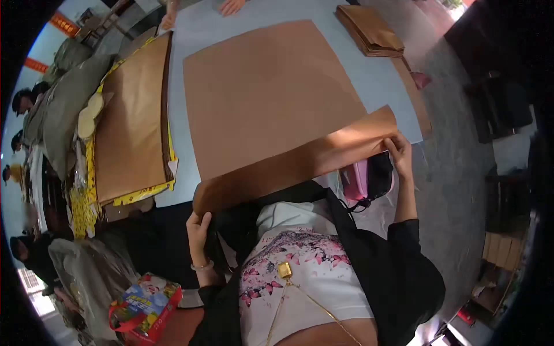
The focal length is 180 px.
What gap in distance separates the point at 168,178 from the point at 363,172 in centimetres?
80.0

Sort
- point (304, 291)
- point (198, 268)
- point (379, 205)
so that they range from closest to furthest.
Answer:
point (304, 291) → point (198, 268) → point (379, 205)

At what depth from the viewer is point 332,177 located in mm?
959

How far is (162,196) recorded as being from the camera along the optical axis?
47.1 centimetres

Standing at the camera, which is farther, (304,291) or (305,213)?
(305,213)

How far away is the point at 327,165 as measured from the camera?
367mm

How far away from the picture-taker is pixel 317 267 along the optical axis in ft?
0.72

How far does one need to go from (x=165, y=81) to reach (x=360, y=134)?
630 millimetres

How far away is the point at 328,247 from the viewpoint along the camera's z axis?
0.796 ft

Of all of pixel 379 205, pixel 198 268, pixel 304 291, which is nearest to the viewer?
pixel 304 291

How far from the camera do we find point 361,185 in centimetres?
76.2

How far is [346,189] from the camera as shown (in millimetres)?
945

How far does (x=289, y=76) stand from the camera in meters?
0.44

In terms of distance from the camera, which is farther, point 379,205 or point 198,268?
point 379,205

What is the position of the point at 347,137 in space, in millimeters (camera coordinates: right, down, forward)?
(133, -69, 289)

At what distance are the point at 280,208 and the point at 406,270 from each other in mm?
417

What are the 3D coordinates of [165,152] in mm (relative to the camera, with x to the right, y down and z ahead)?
(-322, -73, 463)

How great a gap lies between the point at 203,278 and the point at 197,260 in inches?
2.19

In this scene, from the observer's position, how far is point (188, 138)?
46.3cm

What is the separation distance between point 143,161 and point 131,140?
117mm

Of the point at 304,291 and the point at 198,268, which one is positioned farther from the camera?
the point at 198,268

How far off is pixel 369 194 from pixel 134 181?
98.5 cm

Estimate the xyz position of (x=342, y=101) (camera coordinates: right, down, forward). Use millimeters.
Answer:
(192, -202, 420)
